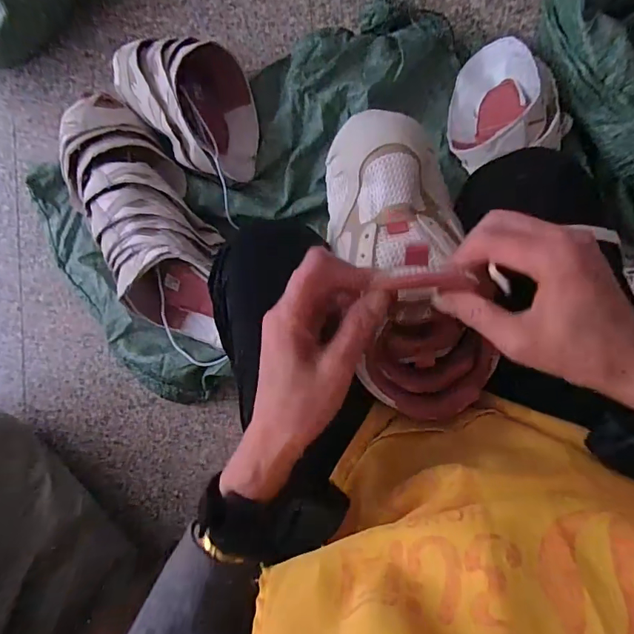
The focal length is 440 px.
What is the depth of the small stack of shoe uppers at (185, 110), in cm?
73.2
